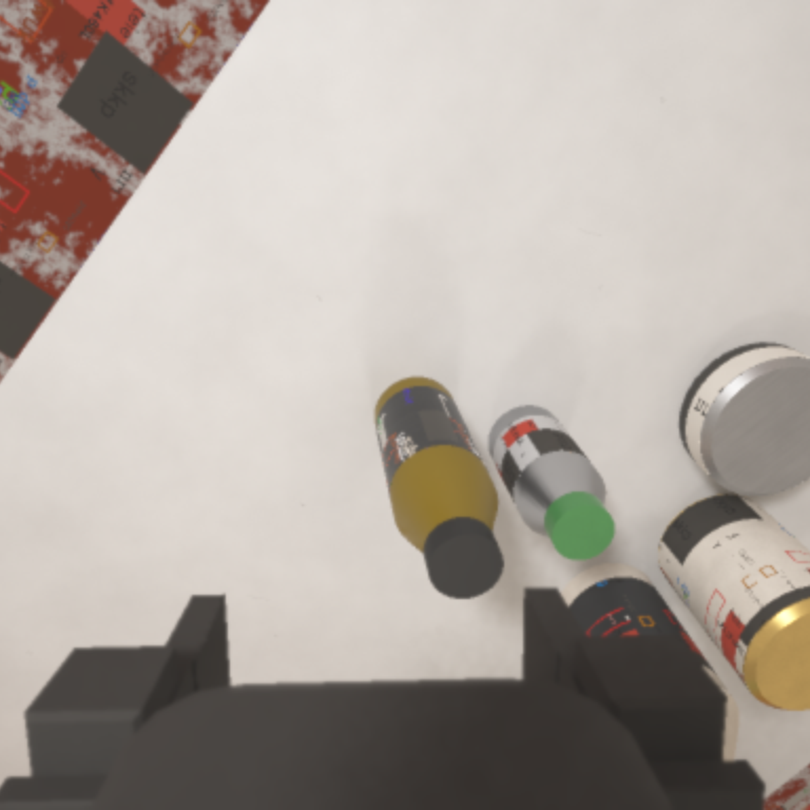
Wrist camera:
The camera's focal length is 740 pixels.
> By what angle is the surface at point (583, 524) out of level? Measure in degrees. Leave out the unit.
0
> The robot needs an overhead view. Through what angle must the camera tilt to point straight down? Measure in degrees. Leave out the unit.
24
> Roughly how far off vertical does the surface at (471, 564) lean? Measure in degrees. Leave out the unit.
90
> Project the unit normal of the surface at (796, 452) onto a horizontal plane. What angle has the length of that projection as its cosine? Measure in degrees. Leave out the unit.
90
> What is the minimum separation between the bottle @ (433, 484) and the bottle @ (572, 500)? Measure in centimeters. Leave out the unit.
2.2
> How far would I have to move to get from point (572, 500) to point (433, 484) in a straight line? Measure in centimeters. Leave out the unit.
7.5
